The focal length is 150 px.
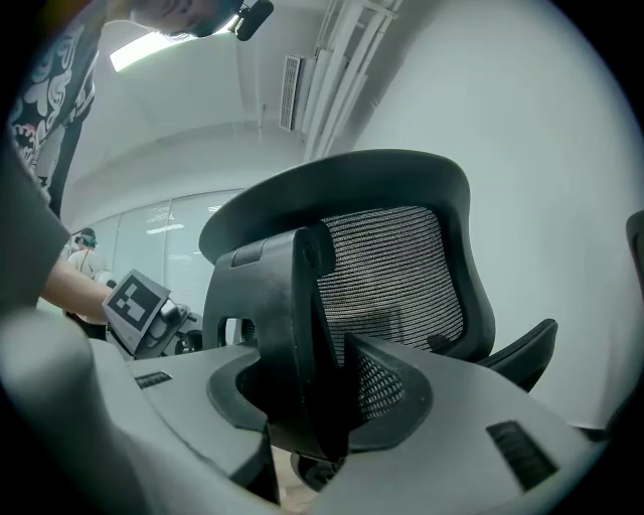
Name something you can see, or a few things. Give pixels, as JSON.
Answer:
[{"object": "black bracket", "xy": [286, 331]}]

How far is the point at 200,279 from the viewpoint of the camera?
146.4cm

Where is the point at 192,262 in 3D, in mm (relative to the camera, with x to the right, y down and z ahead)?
(-1529, 66, 1470)

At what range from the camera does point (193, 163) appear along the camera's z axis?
1.604 meters

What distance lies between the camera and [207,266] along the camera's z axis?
4.960ft

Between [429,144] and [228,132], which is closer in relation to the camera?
[429,144]

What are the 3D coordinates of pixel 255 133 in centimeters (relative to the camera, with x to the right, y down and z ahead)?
(-106.6, -194.4, 189.4)

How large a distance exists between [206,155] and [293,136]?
54.06 inches

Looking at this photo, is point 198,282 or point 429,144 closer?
point 429,144

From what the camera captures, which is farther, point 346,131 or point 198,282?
point 346,131

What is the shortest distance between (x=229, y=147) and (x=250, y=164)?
0.495 m

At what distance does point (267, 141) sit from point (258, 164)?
0.481 metres

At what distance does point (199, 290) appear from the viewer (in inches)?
56.58

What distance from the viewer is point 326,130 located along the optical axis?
150.1cm

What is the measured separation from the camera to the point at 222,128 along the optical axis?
1736mm

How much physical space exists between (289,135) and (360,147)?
4.259 ft

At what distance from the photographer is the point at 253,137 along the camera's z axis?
6.179ft

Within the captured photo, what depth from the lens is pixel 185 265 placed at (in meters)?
1.439
